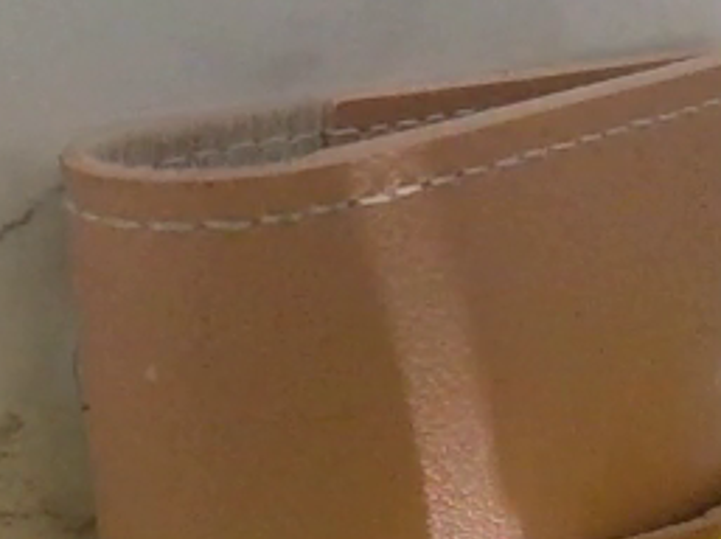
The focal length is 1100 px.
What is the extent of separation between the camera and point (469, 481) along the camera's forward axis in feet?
0.273

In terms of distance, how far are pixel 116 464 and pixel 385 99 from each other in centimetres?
3.5

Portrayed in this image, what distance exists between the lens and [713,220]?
96 millimetres

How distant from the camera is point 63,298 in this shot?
0.248ft

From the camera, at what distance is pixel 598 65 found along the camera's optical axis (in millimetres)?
101

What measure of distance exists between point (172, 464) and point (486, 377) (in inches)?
0.97

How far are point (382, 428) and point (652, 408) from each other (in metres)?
0.033

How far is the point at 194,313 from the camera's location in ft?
0.221

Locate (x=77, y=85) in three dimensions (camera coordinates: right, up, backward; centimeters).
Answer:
(-1.9, 1.2, -7.2)

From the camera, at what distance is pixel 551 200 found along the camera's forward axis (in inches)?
3.20

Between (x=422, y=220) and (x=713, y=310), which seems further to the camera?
(x=713, y=310)

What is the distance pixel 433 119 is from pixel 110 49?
2.8 cm

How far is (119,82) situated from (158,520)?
0.030 metres

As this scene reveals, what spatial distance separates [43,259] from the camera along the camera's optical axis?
7.4 centimetres

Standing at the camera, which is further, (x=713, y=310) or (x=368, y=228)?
(x=713, y=310)

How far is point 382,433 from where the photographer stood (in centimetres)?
7.5

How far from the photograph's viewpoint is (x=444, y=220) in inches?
2.92

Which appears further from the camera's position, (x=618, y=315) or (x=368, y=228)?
(x=618, y=315)

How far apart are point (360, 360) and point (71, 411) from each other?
0.073 feet

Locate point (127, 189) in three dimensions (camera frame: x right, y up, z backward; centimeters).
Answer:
(-1.4, 0.5, -6.6)

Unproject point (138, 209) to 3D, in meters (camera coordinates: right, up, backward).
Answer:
(-0.013, 0.004, -0.066)
